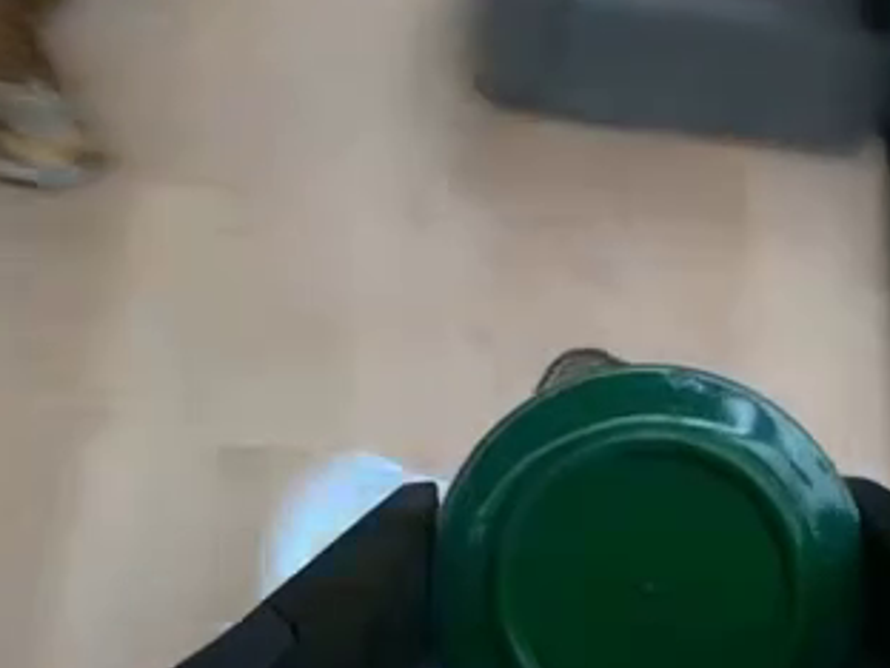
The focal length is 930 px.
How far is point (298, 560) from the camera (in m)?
0.24
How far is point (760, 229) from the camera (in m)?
0.38
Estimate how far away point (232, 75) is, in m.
0.36
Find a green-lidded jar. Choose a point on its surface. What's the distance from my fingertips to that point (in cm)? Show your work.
Where the fingertips would meet: at (638, 520), depth: about 10.9 cm
Green-lidded jar: at (648, 535), depth: about 8.9 cm
Ahead = object depth - fingertip depth = 8.9 - 10.9 = -2.0 cm
Right of the fingertips: about -0.1 cm
Down from the fingertips: about -0.2 cm
Straight-line distance = sqrt(ahead^2 + right^2 + down^2) = sqrt((-2.0)^2 + (-0.1)^2 + (-0.2)^2) = 2.0 cm
